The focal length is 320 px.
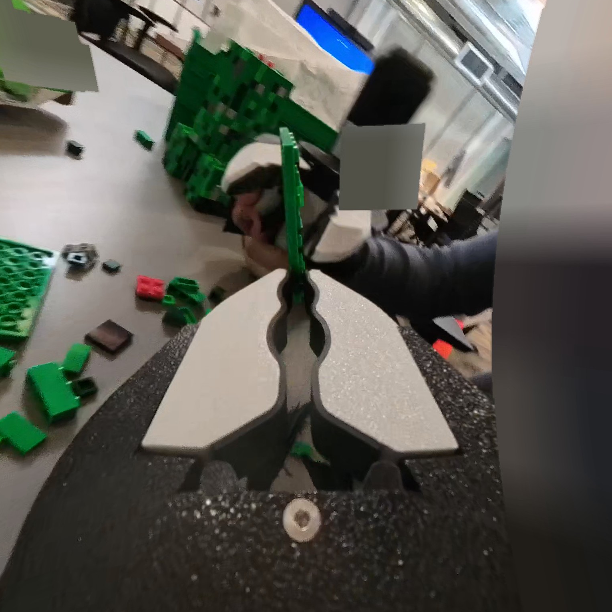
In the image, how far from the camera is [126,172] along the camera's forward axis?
302 millimetres

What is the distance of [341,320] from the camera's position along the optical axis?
3.87 inches

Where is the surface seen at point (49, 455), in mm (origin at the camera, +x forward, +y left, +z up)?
(119, 95, -55)

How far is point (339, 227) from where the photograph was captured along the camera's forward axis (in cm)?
15.8

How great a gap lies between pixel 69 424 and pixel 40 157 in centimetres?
23.0

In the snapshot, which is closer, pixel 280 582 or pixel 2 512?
pixel 280 582

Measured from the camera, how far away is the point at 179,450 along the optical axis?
6.3 cm

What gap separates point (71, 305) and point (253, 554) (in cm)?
17.1

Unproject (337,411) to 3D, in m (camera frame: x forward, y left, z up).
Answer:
(0.071, -0.007, -0.023)

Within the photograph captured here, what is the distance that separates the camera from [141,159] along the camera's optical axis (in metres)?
0.34

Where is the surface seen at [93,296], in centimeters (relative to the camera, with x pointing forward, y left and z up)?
(17.9, 12.1, 0.5)

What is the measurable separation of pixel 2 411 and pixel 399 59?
275mm

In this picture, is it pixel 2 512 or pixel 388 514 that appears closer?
pixel 388 514

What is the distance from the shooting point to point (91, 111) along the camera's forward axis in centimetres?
35.8

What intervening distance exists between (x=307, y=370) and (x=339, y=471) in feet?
0.24

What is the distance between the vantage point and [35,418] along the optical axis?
0.406 feet

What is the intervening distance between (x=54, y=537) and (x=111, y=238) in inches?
8.42

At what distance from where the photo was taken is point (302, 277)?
134 millimetres

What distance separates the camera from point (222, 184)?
145 millimetres

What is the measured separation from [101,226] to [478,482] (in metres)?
0.26
